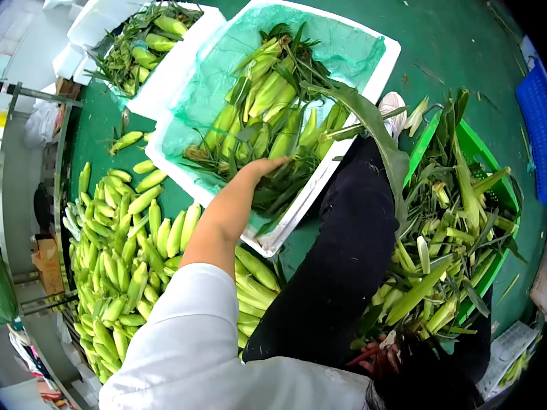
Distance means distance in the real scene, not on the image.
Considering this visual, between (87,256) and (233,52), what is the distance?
1.234 metres

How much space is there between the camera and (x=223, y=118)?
0.629m

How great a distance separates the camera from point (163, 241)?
0.805 m

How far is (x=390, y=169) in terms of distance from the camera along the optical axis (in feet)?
1.054

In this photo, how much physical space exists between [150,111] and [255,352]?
66.6 centimetres

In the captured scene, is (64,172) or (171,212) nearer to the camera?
(171,212)

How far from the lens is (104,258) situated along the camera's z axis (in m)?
0.721

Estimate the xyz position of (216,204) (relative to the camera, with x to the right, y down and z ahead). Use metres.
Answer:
(-0.095, 0.000, 0.343)

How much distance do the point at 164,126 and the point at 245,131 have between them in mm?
267

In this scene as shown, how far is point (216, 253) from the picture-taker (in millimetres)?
289

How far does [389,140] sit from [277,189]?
0.343 meters

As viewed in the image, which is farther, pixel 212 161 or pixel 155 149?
pixel 212 161

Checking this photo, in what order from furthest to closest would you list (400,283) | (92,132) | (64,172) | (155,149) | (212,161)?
(64,172) → (92,132) → (212,161) → (155,149) → (400,283)

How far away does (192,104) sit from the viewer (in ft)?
1.683

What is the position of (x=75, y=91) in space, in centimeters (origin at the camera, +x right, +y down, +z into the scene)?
(-184.1, -109.3, 108.0)

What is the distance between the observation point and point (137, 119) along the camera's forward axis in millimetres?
905

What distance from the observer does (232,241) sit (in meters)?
0.336

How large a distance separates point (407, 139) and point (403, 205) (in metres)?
0.428

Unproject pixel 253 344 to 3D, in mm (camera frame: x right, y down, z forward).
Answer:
(-33, 278, 352)

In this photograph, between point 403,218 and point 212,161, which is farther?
point 212,161

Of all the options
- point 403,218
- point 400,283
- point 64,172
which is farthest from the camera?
point 64,172

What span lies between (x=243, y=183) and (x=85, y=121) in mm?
1633

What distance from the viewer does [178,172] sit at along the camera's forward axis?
0.471m
